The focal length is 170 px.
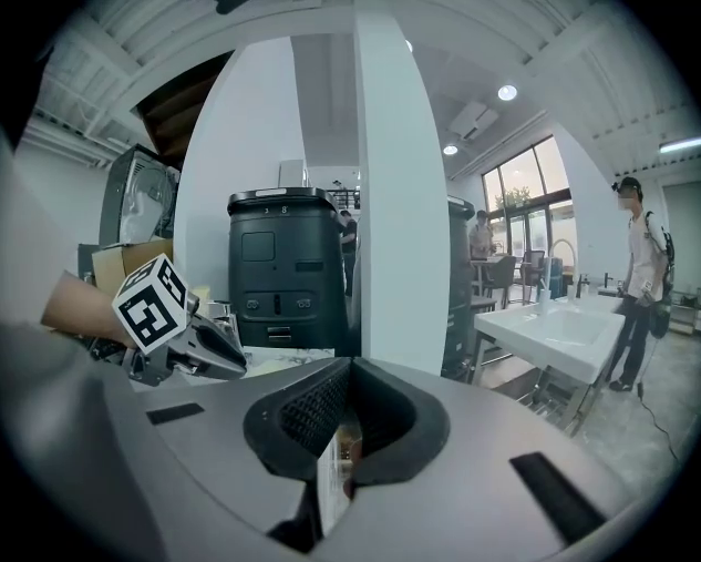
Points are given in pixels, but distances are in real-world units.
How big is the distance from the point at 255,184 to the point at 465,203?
1497mm

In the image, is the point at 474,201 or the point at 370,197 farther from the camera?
the point at 474,201

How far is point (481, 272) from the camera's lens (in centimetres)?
195.1

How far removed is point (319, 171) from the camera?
451.7 centimetres

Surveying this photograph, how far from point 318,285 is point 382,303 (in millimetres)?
389

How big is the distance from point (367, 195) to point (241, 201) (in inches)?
22.40

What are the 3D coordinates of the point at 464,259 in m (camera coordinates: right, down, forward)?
(0.623, -0.113, 0.806)

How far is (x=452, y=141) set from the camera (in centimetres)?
378.1

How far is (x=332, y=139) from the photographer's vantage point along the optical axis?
3.701 m

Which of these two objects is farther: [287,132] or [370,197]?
[287,132]

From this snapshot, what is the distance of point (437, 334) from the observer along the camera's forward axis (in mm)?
412

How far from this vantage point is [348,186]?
4.666 m

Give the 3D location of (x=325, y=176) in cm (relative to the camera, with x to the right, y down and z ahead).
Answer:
(-77.9, -317.1, 456.3)

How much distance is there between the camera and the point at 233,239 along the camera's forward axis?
67.0 centimetres

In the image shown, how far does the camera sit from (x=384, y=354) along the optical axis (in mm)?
406

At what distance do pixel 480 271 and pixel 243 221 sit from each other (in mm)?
2624
